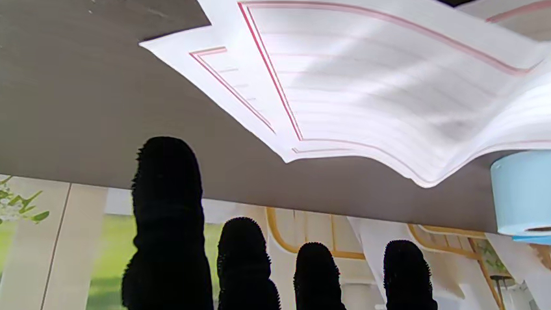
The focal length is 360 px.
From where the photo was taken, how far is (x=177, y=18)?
0.162m

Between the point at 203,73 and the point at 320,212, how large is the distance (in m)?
0.400

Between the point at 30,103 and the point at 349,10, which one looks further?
the point at 30,103

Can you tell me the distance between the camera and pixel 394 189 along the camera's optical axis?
409 millimetres

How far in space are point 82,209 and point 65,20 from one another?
0.361 metres

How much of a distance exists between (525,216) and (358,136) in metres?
0.152

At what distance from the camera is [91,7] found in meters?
0.160

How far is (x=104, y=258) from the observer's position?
17.91 inches

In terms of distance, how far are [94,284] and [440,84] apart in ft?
1.445

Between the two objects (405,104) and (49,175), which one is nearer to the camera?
(405,104)

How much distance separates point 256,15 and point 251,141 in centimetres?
14.6

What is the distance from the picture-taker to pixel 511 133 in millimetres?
237

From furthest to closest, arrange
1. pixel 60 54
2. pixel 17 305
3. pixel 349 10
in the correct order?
1. pixel 17 305
2. pixel 60 54
3. pixel 349 10

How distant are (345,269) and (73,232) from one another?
1.255 ft

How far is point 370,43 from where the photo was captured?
16.2 centimetres

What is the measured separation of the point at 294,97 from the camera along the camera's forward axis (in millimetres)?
216

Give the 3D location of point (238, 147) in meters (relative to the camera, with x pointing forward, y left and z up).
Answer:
(0.307, 0.030, 0.006)

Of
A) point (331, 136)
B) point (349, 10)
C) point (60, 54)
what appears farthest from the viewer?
point (331, 136)

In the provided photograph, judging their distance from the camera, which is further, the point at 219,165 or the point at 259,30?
the point at 219,165

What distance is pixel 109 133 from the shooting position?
11.69 inches

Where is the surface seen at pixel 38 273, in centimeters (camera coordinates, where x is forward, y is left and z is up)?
(43.0, 27.0, -13.8)

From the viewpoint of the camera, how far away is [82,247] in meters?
0.453

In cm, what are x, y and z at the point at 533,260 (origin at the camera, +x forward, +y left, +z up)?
(77.0, -61.9, -25.3)
